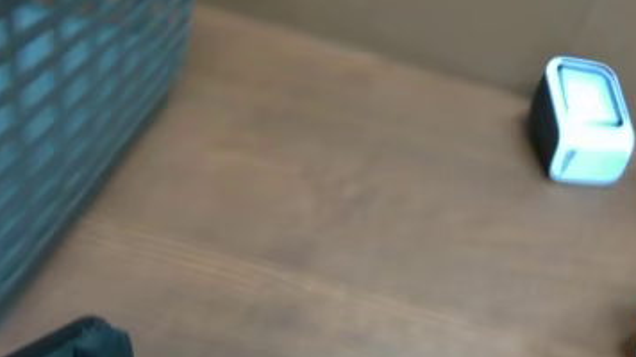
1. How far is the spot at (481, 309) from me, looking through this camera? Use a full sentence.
The z-distance from the camera to the spot at (481, 309) is 46.4cm.
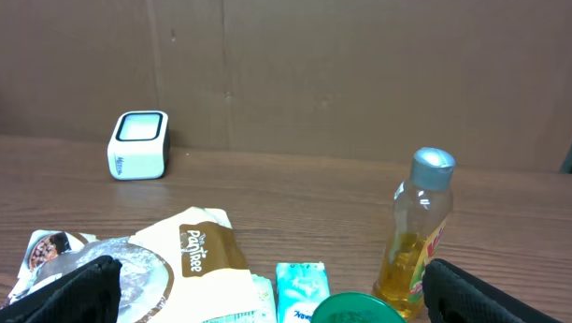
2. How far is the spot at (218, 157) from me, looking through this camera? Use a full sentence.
The z-distance from the camera to the spot at (218, 157) is 61.0cm.
